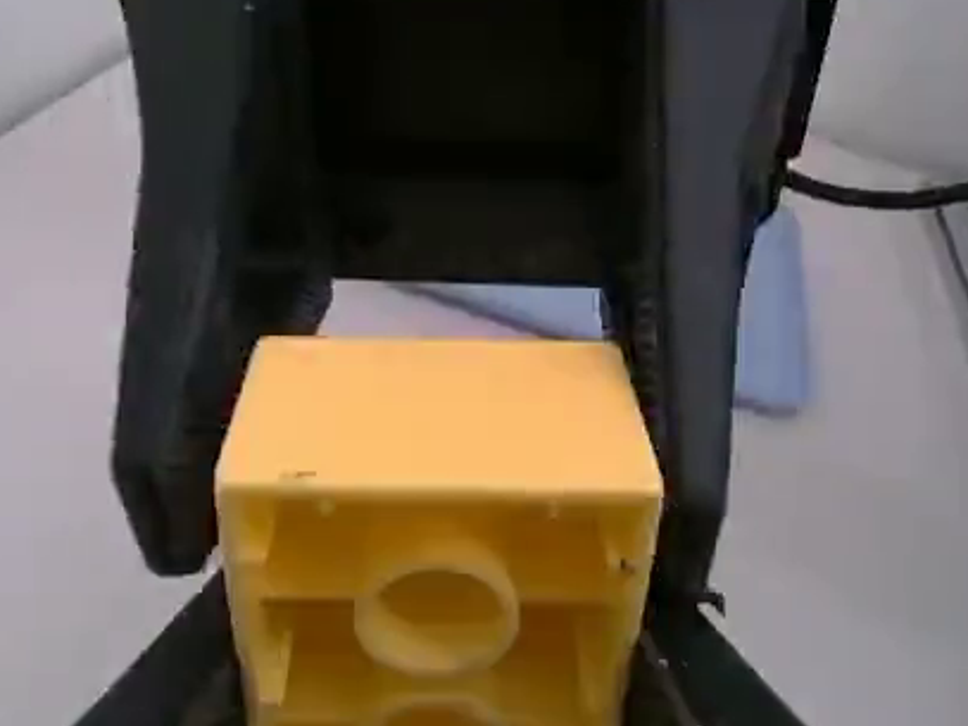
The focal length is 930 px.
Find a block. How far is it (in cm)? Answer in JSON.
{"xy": [441, 424], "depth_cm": 7.3}
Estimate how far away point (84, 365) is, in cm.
46.7
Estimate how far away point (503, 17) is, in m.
0.124
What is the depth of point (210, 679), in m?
0.067
